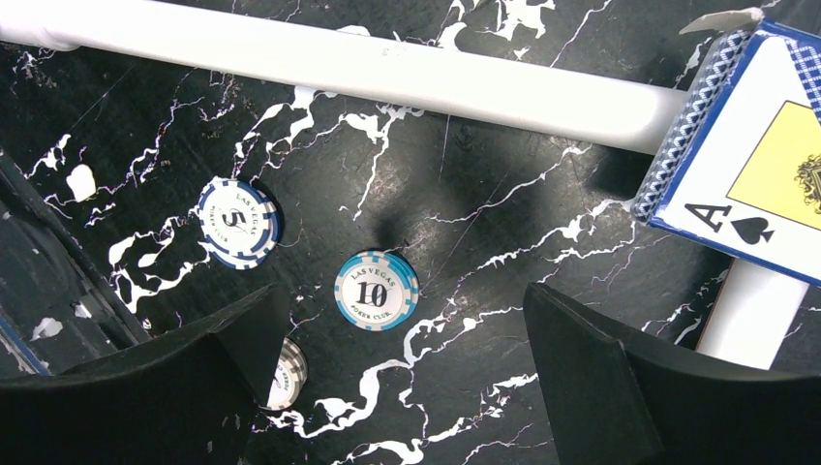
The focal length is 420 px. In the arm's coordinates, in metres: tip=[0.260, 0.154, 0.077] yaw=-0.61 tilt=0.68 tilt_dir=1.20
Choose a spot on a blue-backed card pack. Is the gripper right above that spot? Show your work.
Blue-backed card pack: pixel (731, 186)
Spot straight below the gripper: (429, 247)
Error right in the image ≈ 0.104 m
Error up in the image ≈ 0.038 m
Image right, in the arm's axes = (cos(yaw), sin(yaw)) = (cos(-0.61), sin(-0.61)) = (0.820, -0.573)
Image up, in the arm's axes = (-sin(yaw), cos(yaw)) = (0.573, 0.820)
Move = error right * image right + error up * image up = 0.104 * (0.820, -0.573) + 0.038 * (0.573, 0.820) = (0.107, -0.028) m
Target = tip + move = (0.260, 0.154) + (0.107, -0.028) = (0.367, 0.126) m
Distance to move = sqrt(0.107^2 + (-0.028)^2) = 0.111 m
Lined up (within 0.02 m)? 0.111 >= 0.02, so no
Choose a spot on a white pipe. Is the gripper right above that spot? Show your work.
White pipe: pixel (617, 113)
Spot straight below the gripper: (429, 247)
Error right in the image ≈ 0.074 m
Error up in the image ≈ 0.062 m
Image right, in the arm's axes = (cos(yaw), sin(yaw)) = (cos(-0.61), sin(-0.61)) = (0.820, -0.573)
Image up, in the arm's axes = (-sin(yaw), cos(yaw)) = (0.573, 0.820)
Move = error right * image right + error up * image up = 0.074 * (0.820, -0.573) + 0.062 * (0.573, 0.820) = (0.096, 0.008) m
Target = tip + move = (0.260, 0.154) + (0.096, 0.008) = (0.356, 0.162) m
Distance to move = sqrt(0.096^2 + 0.008^2) = 0.096 m
Lined up (within 0.02 m)? 0.096 >= 0.02, so no
